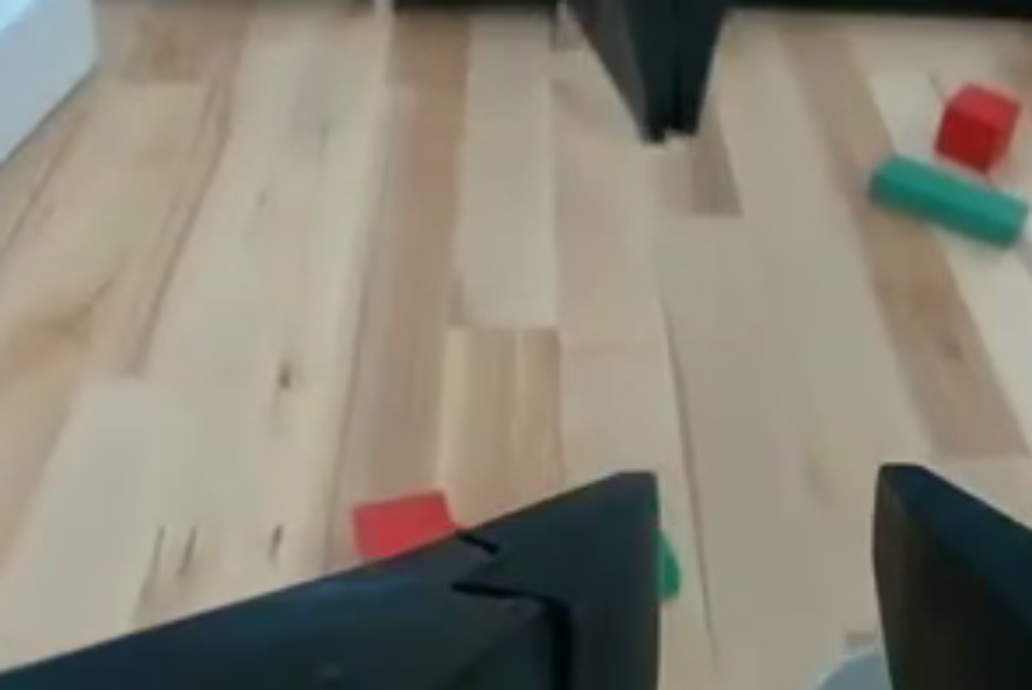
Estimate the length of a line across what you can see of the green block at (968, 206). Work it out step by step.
Real span ≈ 7.2 cm
Endpoints: (877, 174), (1022, 225)
Span in the image = √((1022 - 877)² + (225 - 174)²) = 154 px
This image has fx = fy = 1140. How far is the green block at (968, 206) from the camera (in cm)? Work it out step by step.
Depth = focal length · real span / span in the image = 1140 · 7.2 / 154 = 53.3 cm
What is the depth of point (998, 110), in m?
0.583
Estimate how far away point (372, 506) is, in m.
0.369
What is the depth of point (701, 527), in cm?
39.4
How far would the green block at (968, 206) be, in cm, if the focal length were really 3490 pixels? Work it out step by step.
Depth = focal length · real span / span in the image = 3490 · 7.2 / 154 = 163.2 cm
